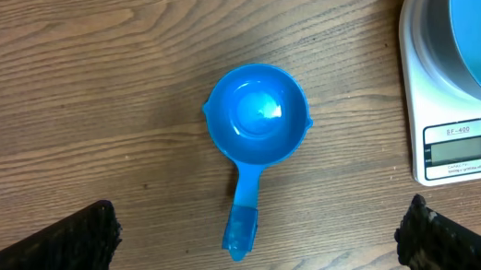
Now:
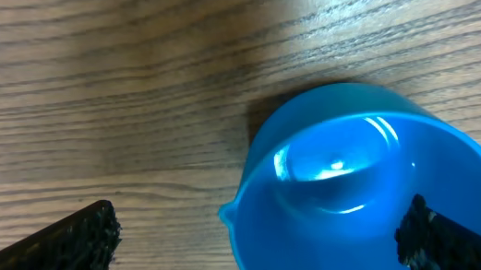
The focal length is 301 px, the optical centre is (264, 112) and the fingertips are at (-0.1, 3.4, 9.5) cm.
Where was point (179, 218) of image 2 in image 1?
[183, 154]
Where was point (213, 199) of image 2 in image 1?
[200, 140]
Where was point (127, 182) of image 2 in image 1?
[158, 133]
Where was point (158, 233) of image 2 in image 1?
[171, 164]
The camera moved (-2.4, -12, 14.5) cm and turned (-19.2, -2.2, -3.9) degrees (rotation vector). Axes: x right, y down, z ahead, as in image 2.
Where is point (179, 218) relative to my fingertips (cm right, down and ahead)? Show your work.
Same point in image 1: (183, 154)
Lens distortion: small
With the camera's turn undone = (183, 154) rotated by (19.2, 2.2, 3.9) degrees = (195, 47)
Parallax in y = 47 - 218 = -171 px
Pixels from centre = 47 - 112 = -65 px
Depth = (focal length * move down - pixels from centre * move ahead) / parallax = (301 * (-12) - (-65) * 14.5) / (-171) = (-3612 - (-942.5)) / (-171) = -2669.5 / (-171) = 15.6 cm
Right of the camera = (x - centre x) * depth / focal length = (179 - 264) * 15.6 / 301 = -4.4 cm
Down from the camera = (y - centre y) * depth / focal length = (218 - 112) * 15.6 / 301 = 5.5 cm
Offset = (right, down, depth) - fingertips = (-4.4, 5.5, 15.6) - (-0.1, 3.4, 9.5) = (-4.3, 2.1, 6.1) cm
Between the fingers? no
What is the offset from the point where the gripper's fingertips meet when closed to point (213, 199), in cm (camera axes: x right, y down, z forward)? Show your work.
Same point in image 1: (200, 140)
Lens distortion: small
With the camera's turn undone = (200, 140) rotated by (19.2, 2.2, 3.9) degrees = (212, 34)
Parallax in y = 34 - 199 = -165 px
Pixels from centre = 34 - 112 = -78 px
Depth = (focal length * move down - pixels from centre * move ahead) / parallax = (301 * (-12) - (-78) * 14.5) / (-165) = (-3612 - (-1131)) / (-165) = -2481 / (-165) = 15.0 cm
Right of the camera = (x - centre x) * depth / focal length = (213 - 264) * 15.0 / 301 = -2.5 cm
Down from the camera = (y - centre y) * depth / focal length = (199 - 112) * 15.0 / 301 = 4.3 cm
Offset = (right, down, depth) - fingertips = (-2.5, 4.3, 15.0) - (-0.1, 3.4, 9.5) = (-2.4, 0.9, 5.5) cm
Between the fingers? no
